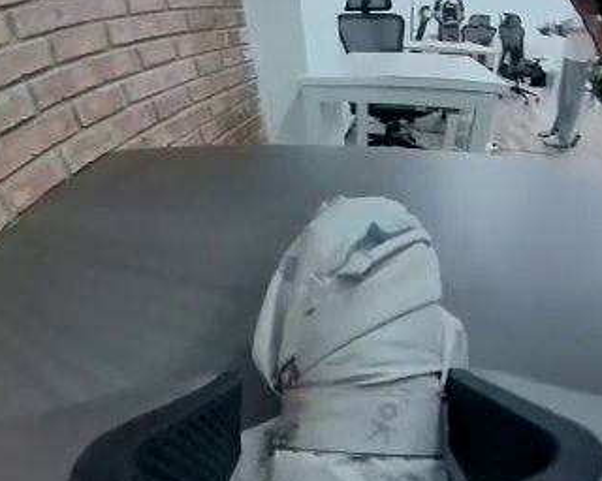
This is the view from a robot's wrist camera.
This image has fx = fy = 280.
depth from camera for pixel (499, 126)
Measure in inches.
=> 92.3 in
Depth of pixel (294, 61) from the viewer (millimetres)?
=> 872 mm
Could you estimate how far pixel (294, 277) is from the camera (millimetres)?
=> 114 mm
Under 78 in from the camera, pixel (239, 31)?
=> Yep
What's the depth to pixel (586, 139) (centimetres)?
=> 199.6 cm
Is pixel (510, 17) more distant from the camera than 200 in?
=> Nope
